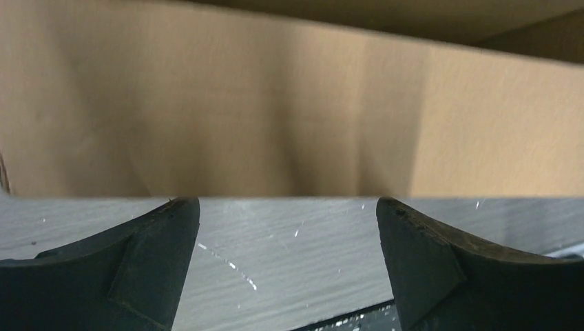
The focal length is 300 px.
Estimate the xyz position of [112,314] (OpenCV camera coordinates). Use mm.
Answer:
(-47, 38, 77)

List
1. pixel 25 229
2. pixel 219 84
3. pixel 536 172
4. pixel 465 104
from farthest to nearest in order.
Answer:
pixel 25 229, pixel 536 172, pixel 465 104, pixel 219 84

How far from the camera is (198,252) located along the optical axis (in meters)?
0.29

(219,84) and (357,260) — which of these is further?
(357,260)

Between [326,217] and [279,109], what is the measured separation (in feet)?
0.75

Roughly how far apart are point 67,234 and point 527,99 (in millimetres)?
339

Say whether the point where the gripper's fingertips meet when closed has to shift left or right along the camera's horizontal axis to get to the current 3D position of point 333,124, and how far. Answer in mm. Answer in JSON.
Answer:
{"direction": "right", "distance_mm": 19}

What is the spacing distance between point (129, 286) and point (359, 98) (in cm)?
10.0

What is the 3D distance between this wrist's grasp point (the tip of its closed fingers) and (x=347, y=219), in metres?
0.19

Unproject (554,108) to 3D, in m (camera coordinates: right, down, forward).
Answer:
(0.125, -0.028, 0.140)

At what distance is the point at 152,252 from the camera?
0.10 metres

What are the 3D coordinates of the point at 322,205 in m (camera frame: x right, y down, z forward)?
(0.033, 0.040, 0.316)

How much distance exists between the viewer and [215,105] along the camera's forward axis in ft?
0.34

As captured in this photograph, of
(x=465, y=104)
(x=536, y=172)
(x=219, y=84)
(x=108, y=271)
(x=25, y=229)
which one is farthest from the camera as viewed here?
(x=25, y=229)

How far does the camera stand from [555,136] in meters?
0.14

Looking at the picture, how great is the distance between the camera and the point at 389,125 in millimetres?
122

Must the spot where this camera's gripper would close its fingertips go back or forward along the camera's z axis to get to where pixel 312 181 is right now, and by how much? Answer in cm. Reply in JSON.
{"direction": "back", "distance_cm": 2.7}

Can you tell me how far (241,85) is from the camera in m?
0.10

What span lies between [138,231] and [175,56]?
5.8 cm

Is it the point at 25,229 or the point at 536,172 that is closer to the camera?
the point at 536,172

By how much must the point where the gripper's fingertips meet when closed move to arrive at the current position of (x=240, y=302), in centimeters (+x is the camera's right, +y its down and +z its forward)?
(-5.2, 12.5, 16.4)

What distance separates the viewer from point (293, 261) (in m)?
0.32

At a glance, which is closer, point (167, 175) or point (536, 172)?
point (167, 175)

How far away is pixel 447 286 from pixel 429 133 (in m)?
0.07

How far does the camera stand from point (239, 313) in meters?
0.32

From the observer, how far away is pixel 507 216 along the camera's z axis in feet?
1.27

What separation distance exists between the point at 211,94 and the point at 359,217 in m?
0.26
